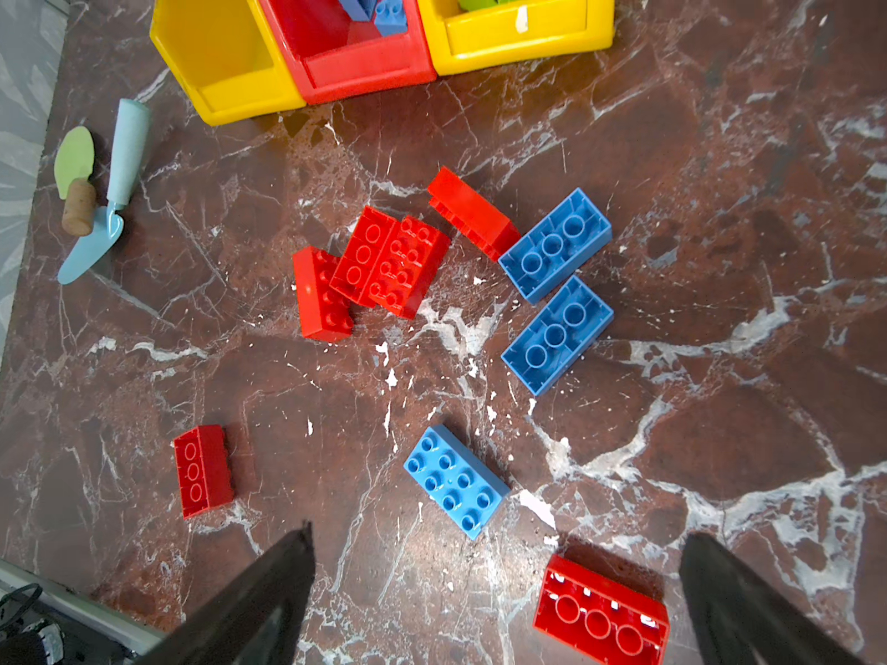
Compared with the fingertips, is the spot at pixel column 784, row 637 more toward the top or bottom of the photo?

Bottom

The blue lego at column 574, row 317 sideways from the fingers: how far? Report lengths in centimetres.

Right by 4.8 centimetres

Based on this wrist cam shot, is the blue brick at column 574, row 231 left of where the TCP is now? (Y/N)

N

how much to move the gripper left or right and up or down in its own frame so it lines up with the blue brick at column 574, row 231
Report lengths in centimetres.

Right by 5.0 centimetres; up by 3.6 centimetres

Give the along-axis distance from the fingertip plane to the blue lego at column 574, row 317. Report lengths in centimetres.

Around 14.6 centimetres

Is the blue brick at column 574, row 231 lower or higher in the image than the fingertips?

Higher

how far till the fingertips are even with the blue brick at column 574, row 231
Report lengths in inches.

Around 7.0 inches

